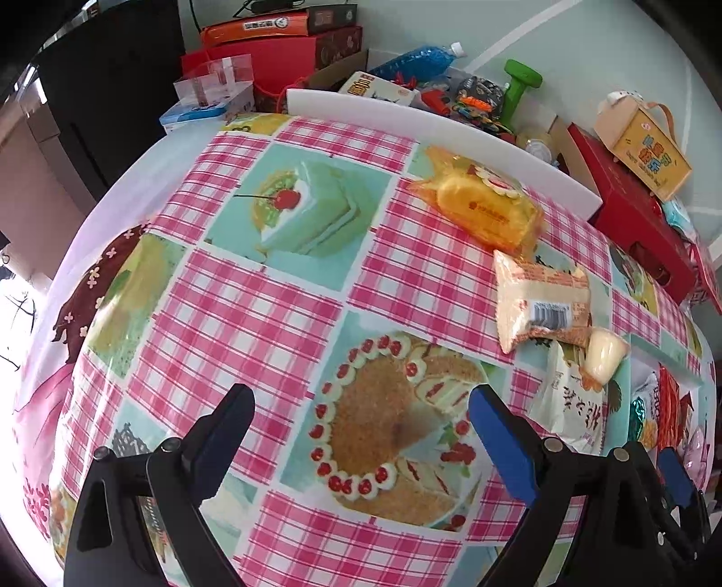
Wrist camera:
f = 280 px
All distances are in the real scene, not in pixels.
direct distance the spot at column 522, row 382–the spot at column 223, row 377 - 196 millimetres
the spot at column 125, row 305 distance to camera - 161 millimetres
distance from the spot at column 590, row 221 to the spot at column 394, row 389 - 332 millimetres
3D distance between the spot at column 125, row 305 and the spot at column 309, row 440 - 176 millimetres
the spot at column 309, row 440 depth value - 142 millimetres
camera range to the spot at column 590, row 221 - 250 millimetres
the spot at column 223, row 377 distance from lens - 151 millimetres
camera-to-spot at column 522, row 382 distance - 164 millimetres
